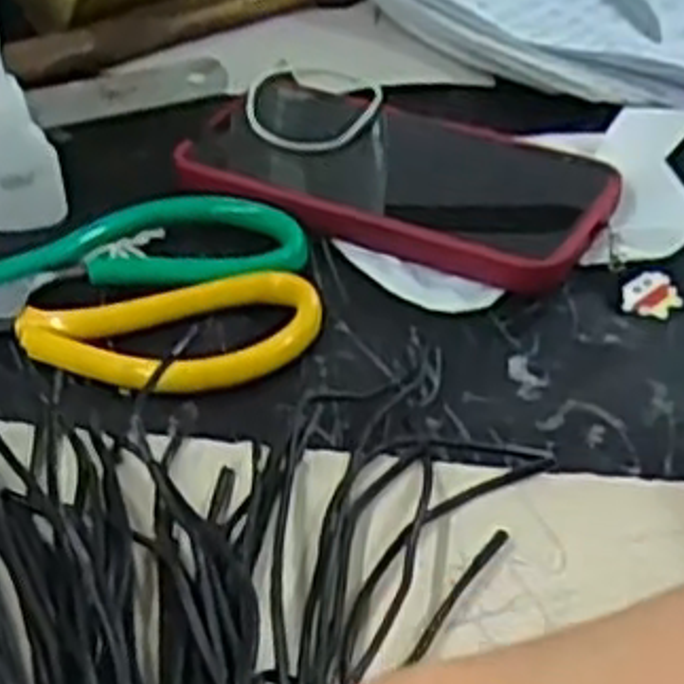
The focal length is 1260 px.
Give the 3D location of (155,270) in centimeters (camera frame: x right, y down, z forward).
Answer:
(-6.8, -2.6, 46.0)

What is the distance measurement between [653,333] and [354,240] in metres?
0.116

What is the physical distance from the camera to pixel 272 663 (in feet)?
0.960

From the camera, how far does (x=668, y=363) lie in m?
0.427

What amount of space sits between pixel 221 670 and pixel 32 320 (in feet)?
0.630

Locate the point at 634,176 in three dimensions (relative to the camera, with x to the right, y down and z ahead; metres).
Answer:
(0.115, -0.064, 0.512)

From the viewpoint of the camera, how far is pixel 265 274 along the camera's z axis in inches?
17.85

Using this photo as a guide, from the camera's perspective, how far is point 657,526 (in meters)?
0.339

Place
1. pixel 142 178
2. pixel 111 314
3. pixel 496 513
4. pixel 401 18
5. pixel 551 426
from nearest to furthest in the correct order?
pixel 496 513
pixel 551 426
pixel 111 314
pixel 142 178
pixel 401 18

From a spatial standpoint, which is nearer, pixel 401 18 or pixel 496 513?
pixel 496 513

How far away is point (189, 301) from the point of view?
44.8 cm

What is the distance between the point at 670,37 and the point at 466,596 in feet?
1.227

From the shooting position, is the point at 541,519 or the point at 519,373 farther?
the point at 519,373

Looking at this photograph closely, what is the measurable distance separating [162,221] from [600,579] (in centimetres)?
24.0

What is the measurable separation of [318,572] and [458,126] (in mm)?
261

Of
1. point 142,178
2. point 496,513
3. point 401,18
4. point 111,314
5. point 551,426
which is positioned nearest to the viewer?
point 496,513

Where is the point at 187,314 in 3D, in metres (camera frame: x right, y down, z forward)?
(-0.054, -0.009, 0.445)

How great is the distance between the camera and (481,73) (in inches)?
23.03

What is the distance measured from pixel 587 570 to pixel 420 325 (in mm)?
147

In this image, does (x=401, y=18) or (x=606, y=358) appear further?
(x=401, y=18)

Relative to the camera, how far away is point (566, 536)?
0.335 metres

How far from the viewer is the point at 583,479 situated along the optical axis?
13.85 inches

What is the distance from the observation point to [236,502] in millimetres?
341
